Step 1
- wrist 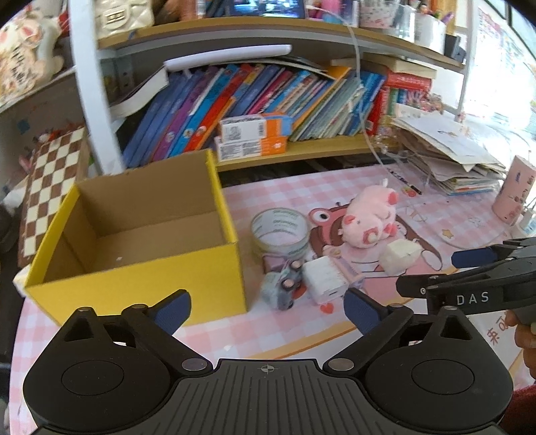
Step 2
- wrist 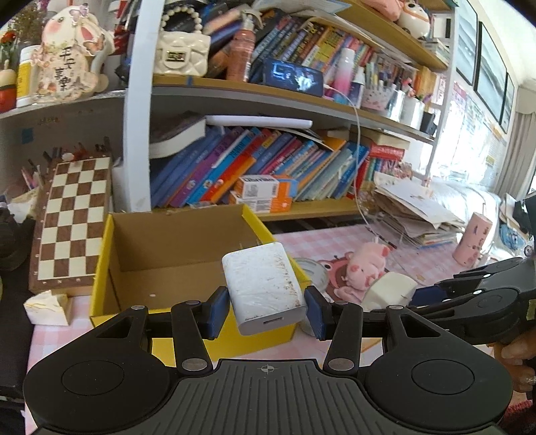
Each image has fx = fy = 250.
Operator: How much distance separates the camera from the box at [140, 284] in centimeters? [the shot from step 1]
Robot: 20.5 centimeters
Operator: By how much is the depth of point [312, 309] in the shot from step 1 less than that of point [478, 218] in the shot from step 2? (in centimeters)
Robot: 25.7 centimeters
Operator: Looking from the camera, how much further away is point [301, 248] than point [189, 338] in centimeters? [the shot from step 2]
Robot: 48.9 centimeters
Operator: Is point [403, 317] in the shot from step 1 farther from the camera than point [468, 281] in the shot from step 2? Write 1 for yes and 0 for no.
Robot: 0
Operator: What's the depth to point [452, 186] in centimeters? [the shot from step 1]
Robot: 46.7 centimeters
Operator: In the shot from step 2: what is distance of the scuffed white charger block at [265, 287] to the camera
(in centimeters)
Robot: 14.0 centimeters
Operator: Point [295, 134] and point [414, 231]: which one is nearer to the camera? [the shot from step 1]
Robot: Point [414, 231]
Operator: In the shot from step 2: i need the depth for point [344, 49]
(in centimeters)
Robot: 49.0 centimeters
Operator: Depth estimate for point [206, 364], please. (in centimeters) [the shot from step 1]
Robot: 6.0 centimeters
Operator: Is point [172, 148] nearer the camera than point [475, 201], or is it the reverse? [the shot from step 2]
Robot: Point [172, 148]
